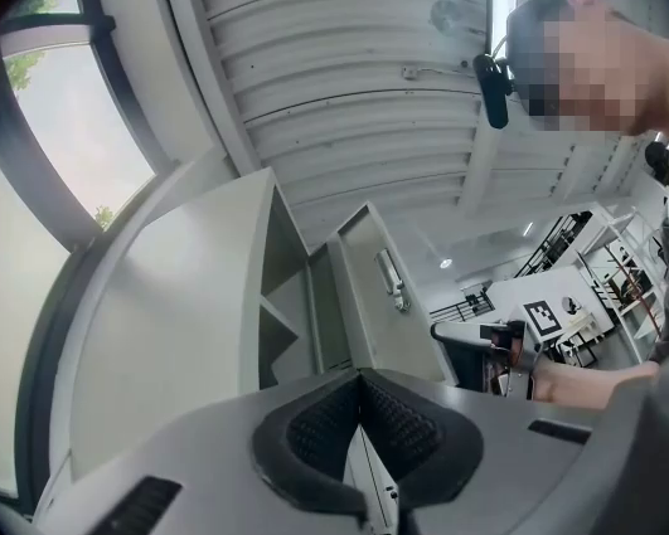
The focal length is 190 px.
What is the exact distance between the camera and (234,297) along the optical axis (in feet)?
0.565

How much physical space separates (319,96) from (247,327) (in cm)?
143.5

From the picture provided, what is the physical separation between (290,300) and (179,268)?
315mm

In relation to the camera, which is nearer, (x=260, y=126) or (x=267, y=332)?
(x=267, y=332)

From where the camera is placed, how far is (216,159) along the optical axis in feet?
2.921

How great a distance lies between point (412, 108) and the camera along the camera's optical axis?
1085 mm

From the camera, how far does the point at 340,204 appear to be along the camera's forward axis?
1693mm

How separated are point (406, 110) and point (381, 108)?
0.194 meters

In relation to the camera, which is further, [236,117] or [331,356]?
[236,117]

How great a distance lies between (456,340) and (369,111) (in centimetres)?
149.1

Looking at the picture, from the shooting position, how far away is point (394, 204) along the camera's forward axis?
5.752ft

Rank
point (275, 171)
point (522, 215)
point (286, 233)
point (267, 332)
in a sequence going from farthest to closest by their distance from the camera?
point (522, 215), point (275, 171), point (286, 233), point (267, 332)

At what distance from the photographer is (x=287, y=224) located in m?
0.466

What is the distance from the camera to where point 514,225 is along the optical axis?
1752 millimetres

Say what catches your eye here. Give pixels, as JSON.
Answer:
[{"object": "door", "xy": [382, 307]}]

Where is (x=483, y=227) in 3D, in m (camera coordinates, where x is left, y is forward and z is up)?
(-1.698, 1.793, 0.479)

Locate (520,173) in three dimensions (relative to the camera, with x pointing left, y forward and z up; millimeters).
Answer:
(-2136, 1487, 1136)

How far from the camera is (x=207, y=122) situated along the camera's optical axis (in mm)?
812
